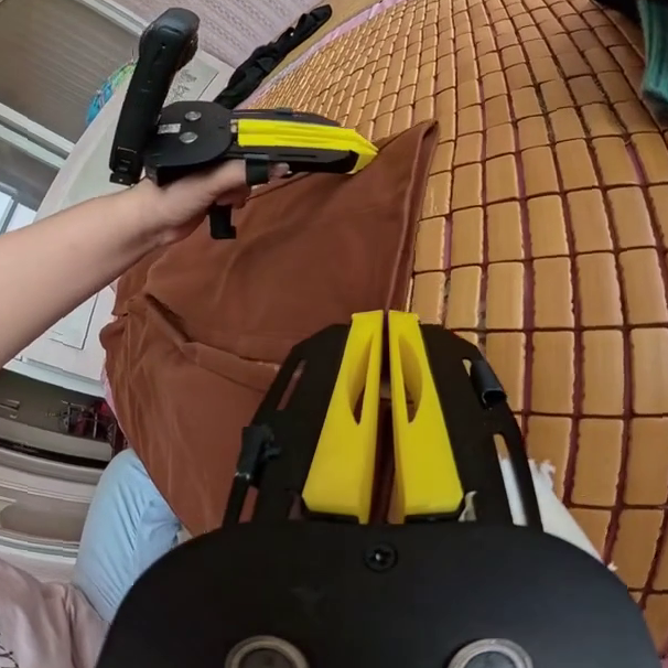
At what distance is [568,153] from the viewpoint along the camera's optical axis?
0.118m

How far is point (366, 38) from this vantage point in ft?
1.202

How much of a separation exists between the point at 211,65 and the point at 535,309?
208.3cm

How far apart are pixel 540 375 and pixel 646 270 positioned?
0.225 ft

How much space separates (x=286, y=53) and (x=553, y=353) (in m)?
1.095

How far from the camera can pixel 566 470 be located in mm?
95

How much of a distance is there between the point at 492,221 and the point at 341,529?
6.28 inches

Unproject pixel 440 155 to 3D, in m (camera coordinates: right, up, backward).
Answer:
(0.072, 0.126, -0.187)

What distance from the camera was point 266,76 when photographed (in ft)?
2.506

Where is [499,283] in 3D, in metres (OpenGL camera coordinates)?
(0.081, 0.024, -0.135)

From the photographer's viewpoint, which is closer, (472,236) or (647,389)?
(647,389)

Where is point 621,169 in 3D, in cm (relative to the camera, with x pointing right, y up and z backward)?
(14.2, 8.3, -9.6)

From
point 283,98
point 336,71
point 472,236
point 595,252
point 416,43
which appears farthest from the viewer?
point 283,98

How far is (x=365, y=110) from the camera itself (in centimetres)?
27.7

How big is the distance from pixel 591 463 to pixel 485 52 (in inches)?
12.75

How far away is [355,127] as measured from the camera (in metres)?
0.280

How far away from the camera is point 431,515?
0.185 ft

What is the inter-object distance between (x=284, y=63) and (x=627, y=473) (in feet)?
3.496

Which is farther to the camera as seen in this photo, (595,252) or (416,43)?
(416,43)

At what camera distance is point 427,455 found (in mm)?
67

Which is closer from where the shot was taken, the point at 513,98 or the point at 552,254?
the point at 552,254

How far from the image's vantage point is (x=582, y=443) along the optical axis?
93mm

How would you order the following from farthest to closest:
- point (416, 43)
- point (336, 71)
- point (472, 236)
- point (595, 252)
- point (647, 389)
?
point (336, 71)
point (416, 43)
point (472, 236)
point (595, 252)
point (647, 389)
